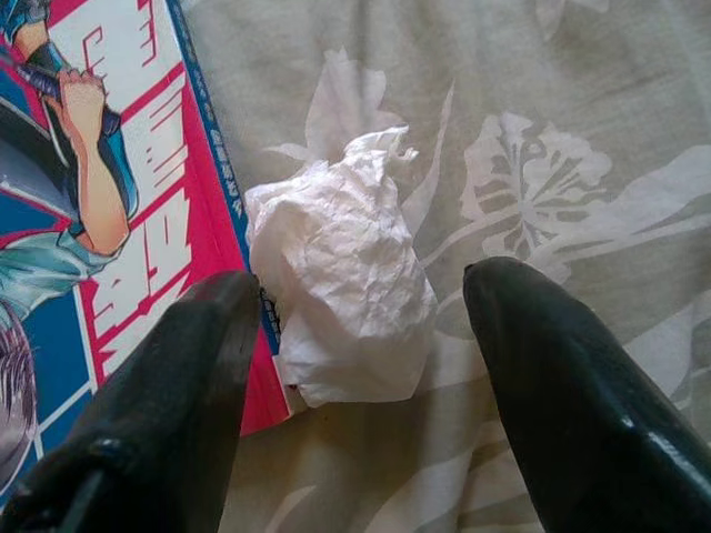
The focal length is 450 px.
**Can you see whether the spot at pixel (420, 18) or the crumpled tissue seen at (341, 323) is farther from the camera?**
spot at pixel (420, 18)

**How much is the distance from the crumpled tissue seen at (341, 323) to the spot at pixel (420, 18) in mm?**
111

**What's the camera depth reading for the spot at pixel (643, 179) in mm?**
133

